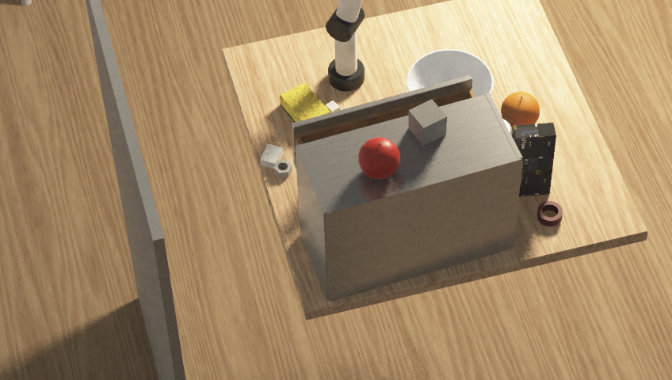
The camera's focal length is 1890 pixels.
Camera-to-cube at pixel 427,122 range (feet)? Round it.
11 feet

